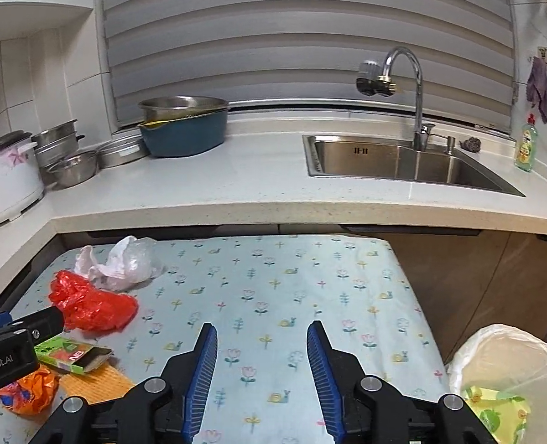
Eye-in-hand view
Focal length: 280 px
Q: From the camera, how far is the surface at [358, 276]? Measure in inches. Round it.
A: 15in
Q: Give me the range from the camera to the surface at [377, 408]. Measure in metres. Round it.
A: 0.06m
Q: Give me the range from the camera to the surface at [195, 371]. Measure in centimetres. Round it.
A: 8cm
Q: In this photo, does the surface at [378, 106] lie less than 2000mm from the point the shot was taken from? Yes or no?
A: yes
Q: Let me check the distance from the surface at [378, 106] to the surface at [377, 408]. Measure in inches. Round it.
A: 42in
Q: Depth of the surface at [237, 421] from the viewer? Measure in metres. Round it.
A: 0.21m
